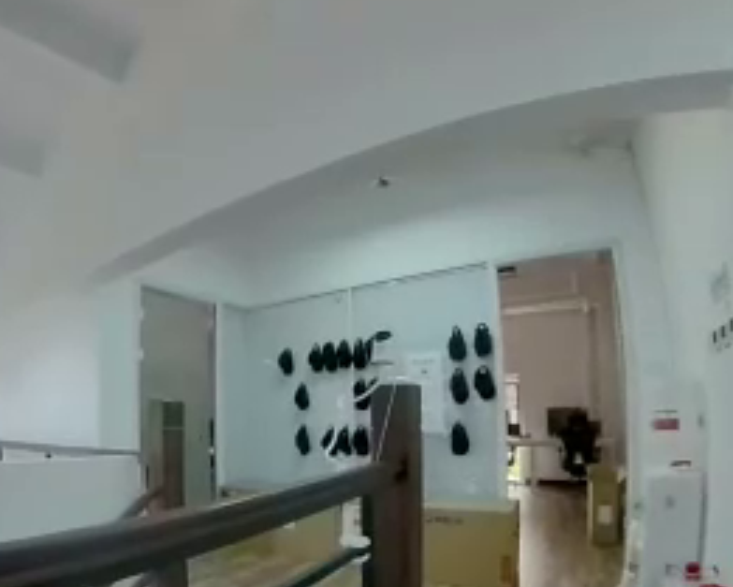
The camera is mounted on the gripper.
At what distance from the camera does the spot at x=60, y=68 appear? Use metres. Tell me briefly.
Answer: It's 2.56 m away.
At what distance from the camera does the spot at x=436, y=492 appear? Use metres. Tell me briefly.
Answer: It's 3.03 m away.
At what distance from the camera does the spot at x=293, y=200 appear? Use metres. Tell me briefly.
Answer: It's 1.93 m away.
